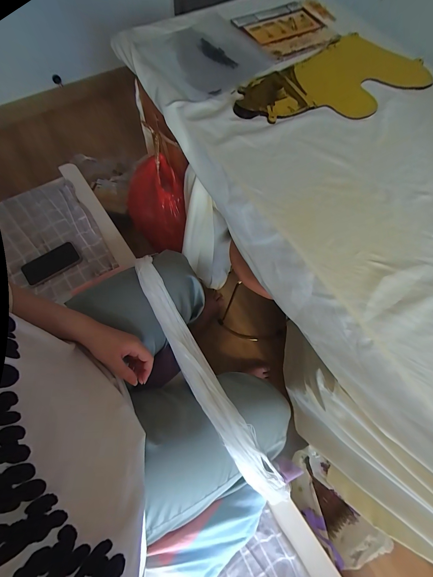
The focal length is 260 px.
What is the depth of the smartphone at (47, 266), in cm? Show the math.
Edges: (25, 277), (76, 250)
Real size across the view ≈ 15.9 cm
Size in the image = sqrt((76 - 25)^2 + (277 - 250)^2) = 58 px
Depth = focal length * real size / size in the image = 260 * 15.9 / 58 = 71.3 cm
